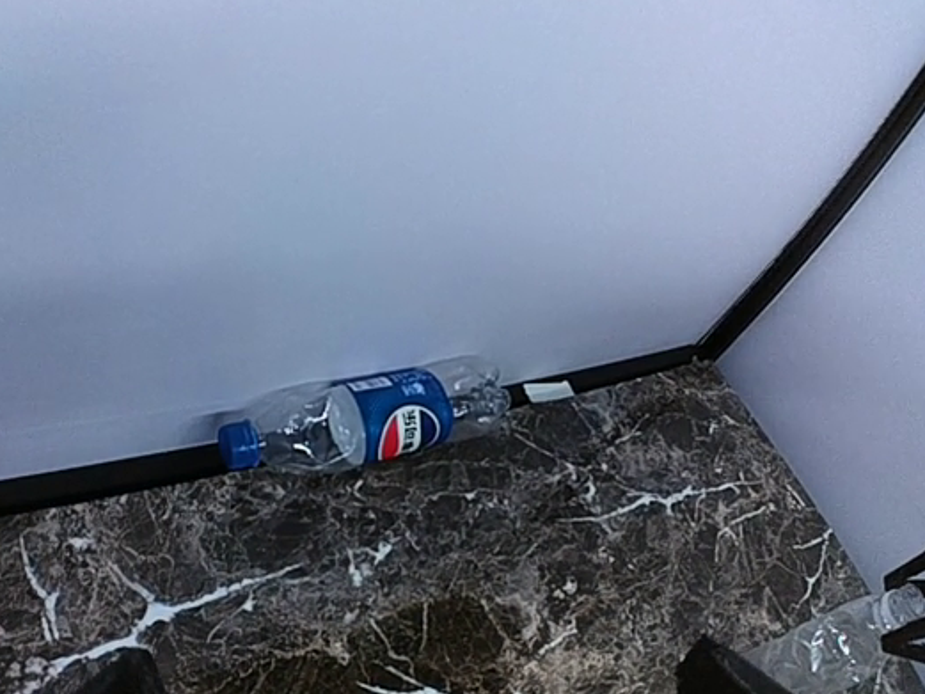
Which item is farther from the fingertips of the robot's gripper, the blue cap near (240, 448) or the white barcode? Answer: white barcode
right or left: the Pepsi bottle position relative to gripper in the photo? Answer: left
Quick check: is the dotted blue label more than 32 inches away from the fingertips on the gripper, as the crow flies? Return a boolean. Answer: False
